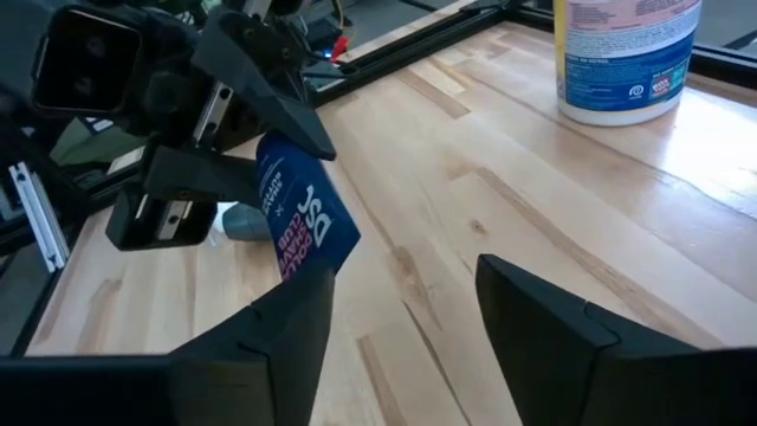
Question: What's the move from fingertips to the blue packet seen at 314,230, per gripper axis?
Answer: Measured from the fingertips in the gripper frame, the blue packet seen at 314,230 lies 3.1 cm to the left, 0.6 cm up and 1.9 cm forward.

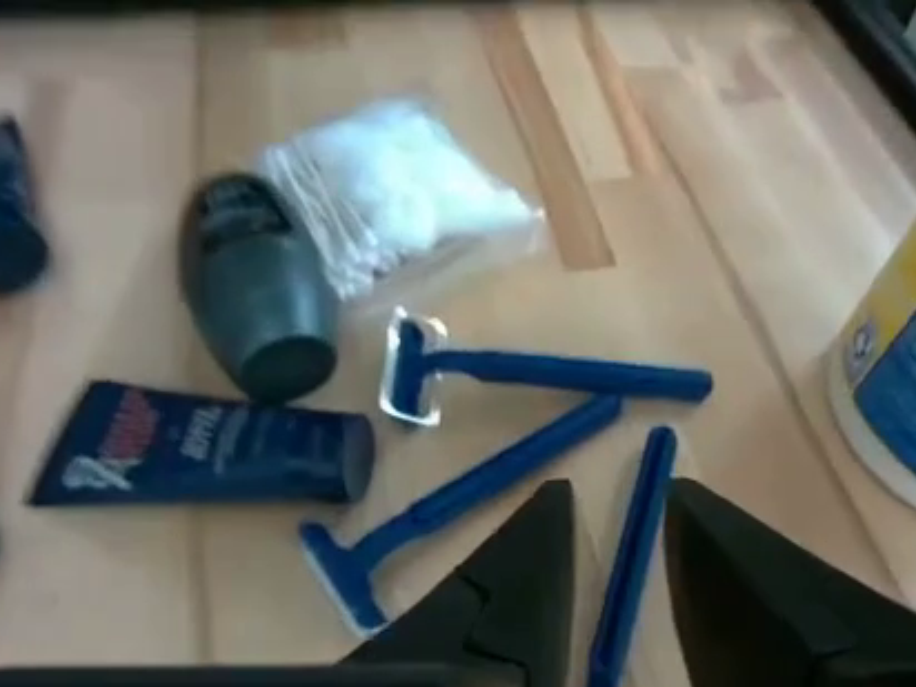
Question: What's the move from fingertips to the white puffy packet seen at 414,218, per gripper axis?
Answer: Measured from the fingertips in the gripper frame, the white puffy packet seen at 414,218 lies 6.9 cm to the left, 2.1 cm up and 18.8 cm forward.

